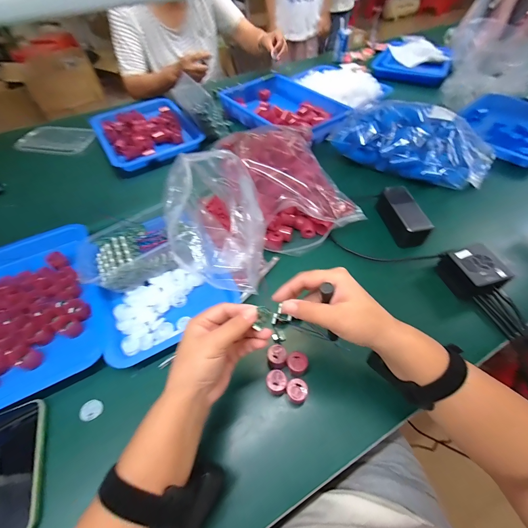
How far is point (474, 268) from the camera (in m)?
0.433
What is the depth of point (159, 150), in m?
0.767
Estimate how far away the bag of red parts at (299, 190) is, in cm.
58.3
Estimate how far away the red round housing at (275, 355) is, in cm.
39.2
